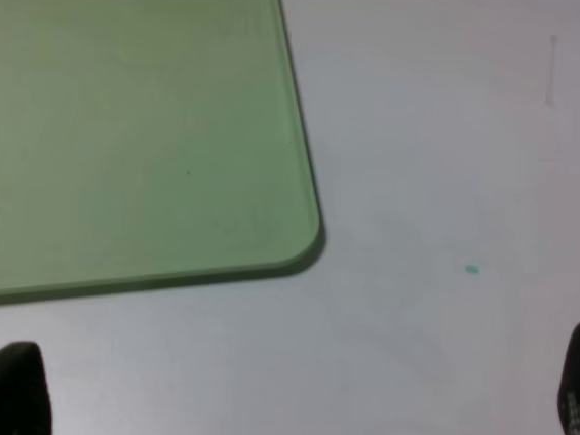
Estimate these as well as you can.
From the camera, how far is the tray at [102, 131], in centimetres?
47cm

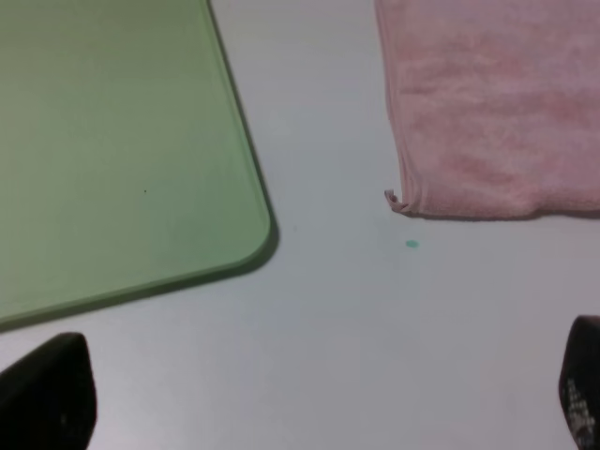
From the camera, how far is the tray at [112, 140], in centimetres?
47cm

